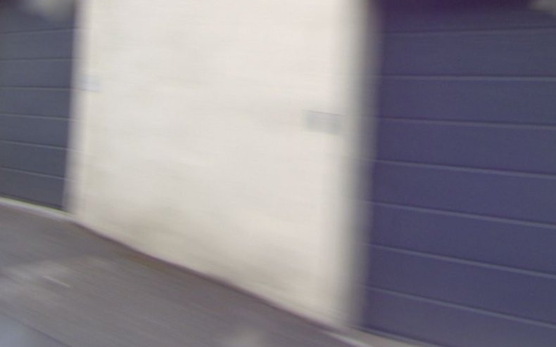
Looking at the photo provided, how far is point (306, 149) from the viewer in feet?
15.7

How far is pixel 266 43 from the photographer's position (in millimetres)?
4974

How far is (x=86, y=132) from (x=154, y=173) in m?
1.10

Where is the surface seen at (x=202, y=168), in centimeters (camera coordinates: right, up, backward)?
(-56, 4, -541)

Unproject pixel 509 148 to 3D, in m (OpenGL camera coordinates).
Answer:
(1.37, 0.14, -3.97)

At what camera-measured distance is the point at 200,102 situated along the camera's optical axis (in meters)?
5.43

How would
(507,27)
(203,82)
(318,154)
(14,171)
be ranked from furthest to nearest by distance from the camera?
(14,171), (203,82), (318,154), (507,27)

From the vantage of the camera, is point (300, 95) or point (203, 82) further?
point (203, 82)

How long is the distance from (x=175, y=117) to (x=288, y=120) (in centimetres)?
114

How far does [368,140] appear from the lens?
467cm

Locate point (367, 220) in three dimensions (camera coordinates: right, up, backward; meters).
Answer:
(0.61, -0.31, -4.70)

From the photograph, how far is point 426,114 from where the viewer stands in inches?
172

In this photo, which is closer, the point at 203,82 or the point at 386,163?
the point at 386,163

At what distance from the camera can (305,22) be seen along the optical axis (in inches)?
187

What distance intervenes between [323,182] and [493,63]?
1367 millimetres

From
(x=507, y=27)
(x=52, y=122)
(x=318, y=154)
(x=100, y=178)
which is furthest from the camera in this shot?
(x=52, y=122)

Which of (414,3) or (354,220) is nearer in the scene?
(414,3)

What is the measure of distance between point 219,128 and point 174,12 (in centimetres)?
103

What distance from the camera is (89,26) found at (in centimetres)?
647

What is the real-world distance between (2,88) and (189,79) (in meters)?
3.48

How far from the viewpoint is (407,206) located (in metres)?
4.45

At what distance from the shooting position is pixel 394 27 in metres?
4.51

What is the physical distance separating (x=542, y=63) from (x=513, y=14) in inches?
13.4
